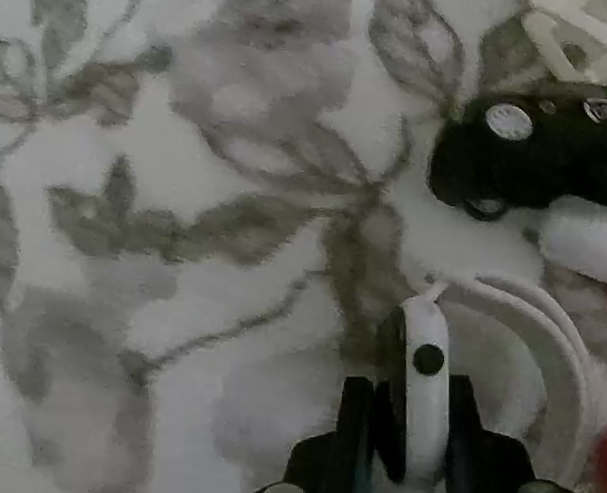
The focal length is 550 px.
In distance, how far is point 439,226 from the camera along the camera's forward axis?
0.139m

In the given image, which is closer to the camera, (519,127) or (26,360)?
(519,127)

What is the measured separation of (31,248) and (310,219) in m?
0.086

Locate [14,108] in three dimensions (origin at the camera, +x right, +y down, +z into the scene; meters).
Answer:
(-0.100, -0.046, 0.164)

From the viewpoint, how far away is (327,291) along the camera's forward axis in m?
0.139

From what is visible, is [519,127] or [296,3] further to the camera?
[296,3]

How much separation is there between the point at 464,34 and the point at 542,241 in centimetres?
6.8

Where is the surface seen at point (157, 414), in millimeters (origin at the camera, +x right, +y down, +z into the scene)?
(-40, 44, 137)

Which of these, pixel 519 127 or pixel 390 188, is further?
pixel 390 188

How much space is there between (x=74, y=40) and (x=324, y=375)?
0.446 feet

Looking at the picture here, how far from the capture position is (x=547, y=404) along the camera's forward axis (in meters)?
0.125

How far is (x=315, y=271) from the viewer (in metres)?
0.140

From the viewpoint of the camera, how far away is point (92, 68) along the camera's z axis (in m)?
0.163

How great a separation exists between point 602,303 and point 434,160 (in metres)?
0.061

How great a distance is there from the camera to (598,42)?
0.381ft

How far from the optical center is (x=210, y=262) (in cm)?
14.4

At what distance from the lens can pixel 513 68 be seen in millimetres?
146

